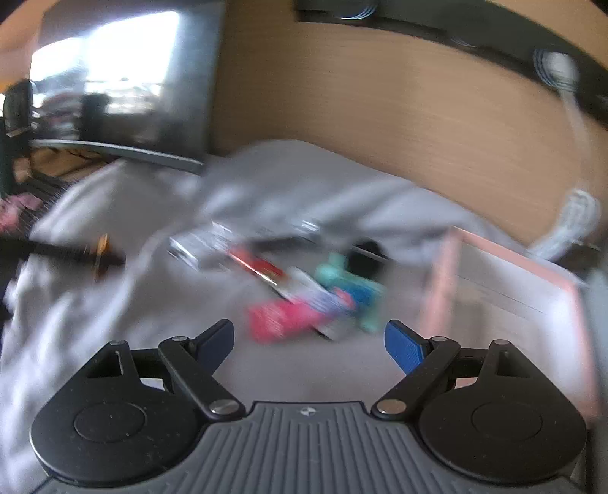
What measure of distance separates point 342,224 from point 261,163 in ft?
0.430

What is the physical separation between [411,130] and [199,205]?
30.9 centimetres

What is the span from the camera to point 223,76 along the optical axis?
383mm

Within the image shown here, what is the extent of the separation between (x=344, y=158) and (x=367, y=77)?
118 mm

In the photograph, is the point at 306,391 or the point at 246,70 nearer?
the point at 306,391

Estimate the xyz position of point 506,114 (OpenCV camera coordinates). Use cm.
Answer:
(25.5, -17.6, 26.3)

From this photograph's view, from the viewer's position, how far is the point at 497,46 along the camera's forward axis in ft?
0.687

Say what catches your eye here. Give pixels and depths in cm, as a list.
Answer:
- red tube (281, 317): 24.8 cm
- pink box (505, 292): 29.1 cm
- wooden wall panel (380, 125): 34.4 cm

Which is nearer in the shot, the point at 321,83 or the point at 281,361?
the point at 281,361

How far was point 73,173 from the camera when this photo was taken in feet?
1.455

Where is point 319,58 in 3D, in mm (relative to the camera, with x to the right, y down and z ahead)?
(18, -265, 322)

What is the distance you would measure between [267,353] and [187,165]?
9.48 inches

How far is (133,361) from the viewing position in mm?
65

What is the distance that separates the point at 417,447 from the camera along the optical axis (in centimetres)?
4.0

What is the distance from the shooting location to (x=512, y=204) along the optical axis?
1.034 feet

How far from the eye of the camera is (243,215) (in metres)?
0.370

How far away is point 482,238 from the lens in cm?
28.7

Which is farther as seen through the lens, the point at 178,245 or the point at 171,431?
the point at 178,245
